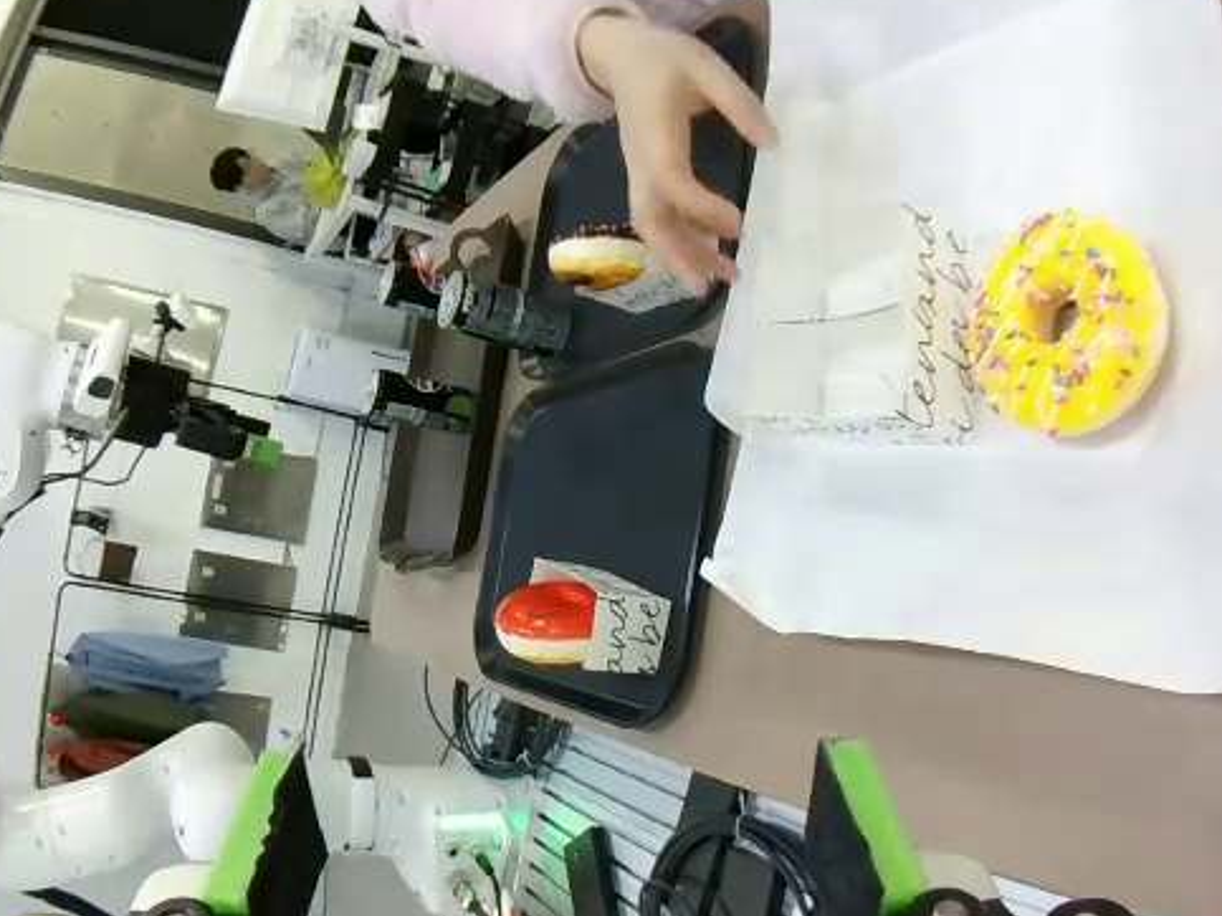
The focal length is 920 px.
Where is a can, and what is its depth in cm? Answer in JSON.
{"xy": [492, 312], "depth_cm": 75.7}
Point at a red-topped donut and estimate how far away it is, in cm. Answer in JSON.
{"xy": [547, 618], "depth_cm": 59.4}
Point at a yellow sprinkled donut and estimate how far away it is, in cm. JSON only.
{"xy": [1071, 307], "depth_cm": 31.9}
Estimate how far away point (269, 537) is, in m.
4.180
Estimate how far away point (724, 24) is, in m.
0.644
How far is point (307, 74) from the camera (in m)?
2.638
